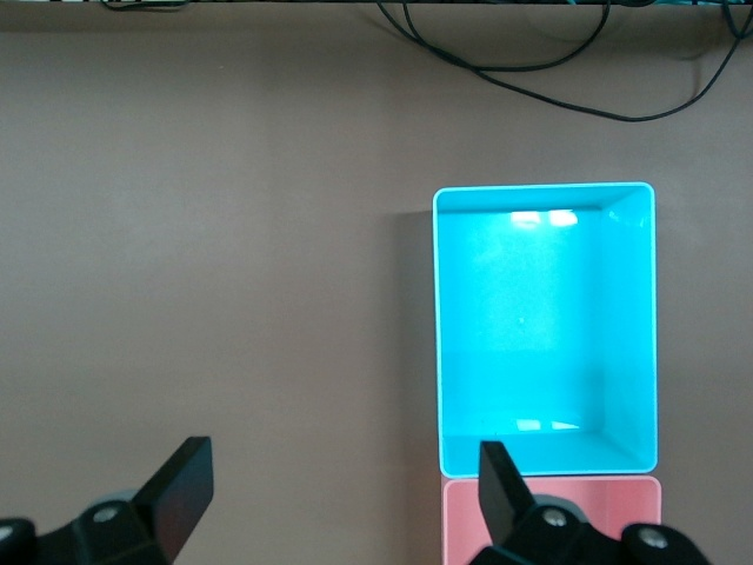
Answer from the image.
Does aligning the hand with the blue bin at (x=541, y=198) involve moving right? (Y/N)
Y
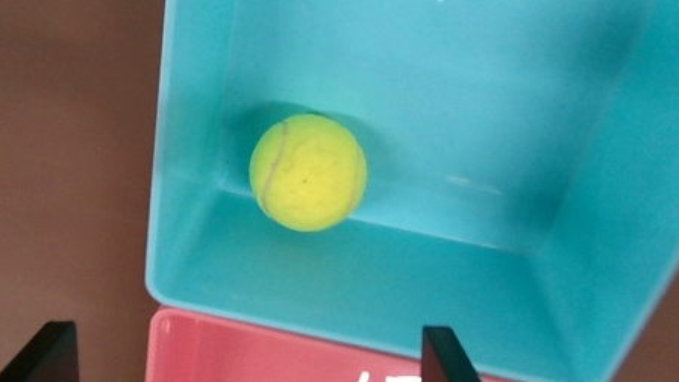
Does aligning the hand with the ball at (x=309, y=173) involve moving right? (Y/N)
Y
